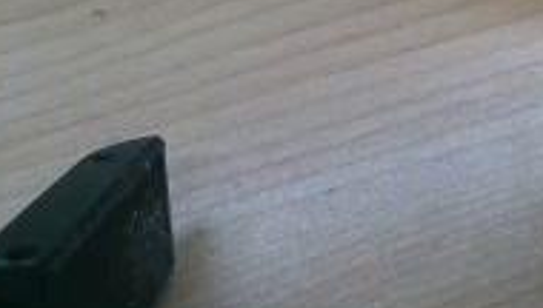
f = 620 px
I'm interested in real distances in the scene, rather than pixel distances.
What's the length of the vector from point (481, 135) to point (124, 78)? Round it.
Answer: Somewhere around 7 cm.
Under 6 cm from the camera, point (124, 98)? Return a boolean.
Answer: false
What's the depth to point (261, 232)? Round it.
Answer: 11 cm from the camera.
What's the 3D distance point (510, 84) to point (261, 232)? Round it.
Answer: approx 6 cm
